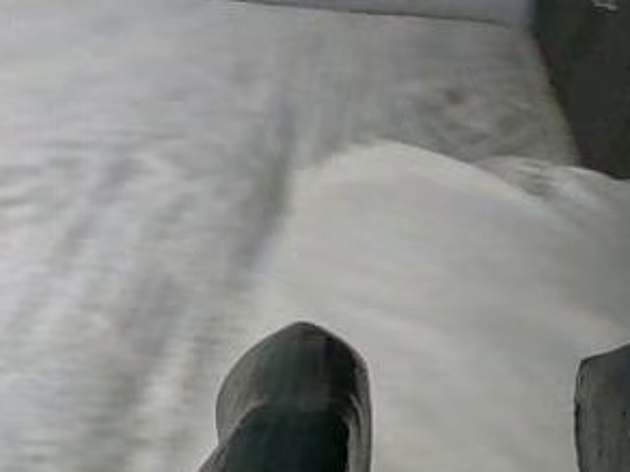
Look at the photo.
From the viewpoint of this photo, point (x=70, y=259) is 79.6 cm away.
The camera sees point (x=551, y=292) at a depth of 48.4 cm.
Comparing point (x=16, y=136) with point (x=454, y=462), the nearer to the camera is point (x=454, y=462).
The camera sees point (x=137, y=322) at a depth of 72.6 cm.
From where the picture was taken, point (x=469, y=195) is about 60.3 cm away.
